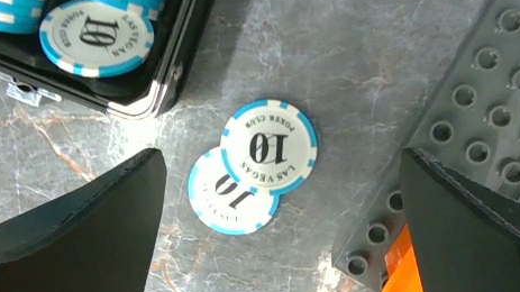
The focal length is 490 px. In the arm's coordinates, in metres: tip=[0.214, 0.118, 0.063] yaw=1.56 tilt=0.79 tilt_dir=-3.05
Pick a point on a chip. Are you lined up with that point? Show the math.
Chip: pixel (270, 142)
Going straight down, the gripper lands at: (296, 130)
Offset right in the picture ≈ -0.011 m
Offset up in the picture ≈ -0.004 m
Picture right, in the arm's axes = (cos(yaw), sin(yaw)) = (cos(1.56), sin(1.56)) = (0.011, 1.000)
Picture up, in the arm's axes = (-sin(yaw), cos(yaw)) = (-1.000, 0.011)
Move = offset right × picture right + offset up × picture up = -0.011 × (0.011, 1.000) + (-0.004) × (-1.000, 0.011) = (0.004, -0.011) m
Goal = tip + move = (0.214, 0.118) + (0.004, -0.011) = (0.218, 0.107) m
Length of the move = √(0.004² + (-0.011)²) = 0.012 m
Lined up (within 0.02 m)? 0.012 < 0.02, so yes
